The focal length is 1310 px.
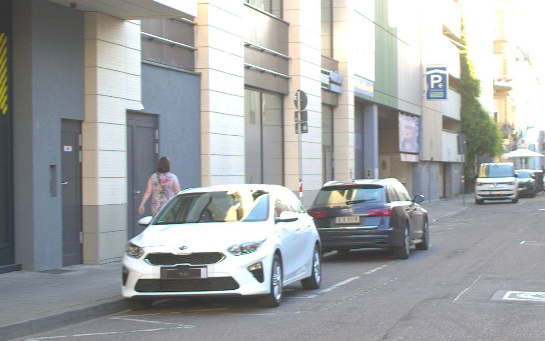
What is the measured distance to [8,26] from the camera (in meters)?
18.1

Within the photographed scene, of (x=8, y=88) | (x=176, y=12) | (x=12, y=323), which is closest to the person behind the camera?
(x=12, y=323)

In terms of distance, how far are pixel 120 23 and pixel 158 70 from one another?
7.81ft

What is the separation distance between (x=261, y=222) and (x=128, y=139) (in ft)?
20.4

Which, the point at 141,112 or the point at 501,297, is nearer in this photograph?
the point at 501,297

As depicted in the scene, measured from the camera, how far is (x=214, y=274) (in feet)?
47.3

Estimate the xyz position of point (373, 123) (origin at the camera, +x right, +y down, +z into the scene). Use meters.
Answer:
(3.64, -1.69, 47.22)

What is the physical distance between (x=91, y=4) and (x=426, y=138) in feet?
129

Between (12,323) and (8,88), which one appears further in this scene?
(8,88)

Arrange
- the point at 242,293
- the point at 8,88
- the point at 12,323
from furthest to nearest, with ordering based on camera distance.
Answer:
1. the point at 8,88
2. the point at 242,293
3. the point at 12,323

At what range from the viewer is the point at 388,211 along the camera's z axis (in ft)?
75.7

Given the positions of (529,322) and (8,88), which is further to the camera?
(8,88)

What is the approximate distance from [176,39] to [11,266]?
293 inches

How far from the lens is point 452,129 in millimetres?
65482

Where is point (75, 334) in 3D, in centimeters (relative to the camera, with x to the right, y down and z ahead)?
(-191, 158, 1266)

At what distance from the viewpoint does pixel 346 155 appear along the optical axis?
40.6m

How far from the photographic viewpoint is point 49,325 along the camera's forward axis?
1316 centimetres

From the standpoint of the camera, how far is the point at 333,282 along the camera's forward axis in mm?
18334

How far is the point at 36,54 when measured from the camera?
60.5 ft

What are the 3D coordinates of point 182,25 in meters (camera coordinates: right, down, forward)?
(-1.71, -2.74, 24.84)

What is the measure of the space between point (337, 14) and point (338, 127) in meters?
3.46

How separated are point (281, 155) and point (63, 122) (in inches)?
615

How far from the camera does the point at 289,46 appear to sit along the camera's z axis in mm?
33650
